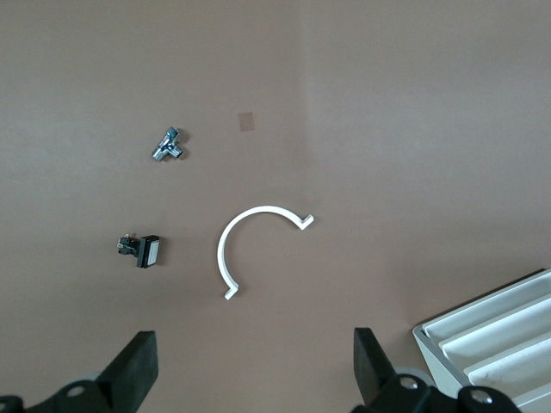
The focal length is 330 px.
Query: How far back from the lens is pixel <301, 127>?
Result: 555 millimeters
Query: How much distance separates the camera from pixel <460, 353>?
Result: 506 millimeters
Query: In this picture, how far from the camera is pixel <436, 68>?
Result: 551 millimeters
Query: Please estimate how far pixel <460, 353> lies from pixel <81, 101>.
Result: 723 millimeters
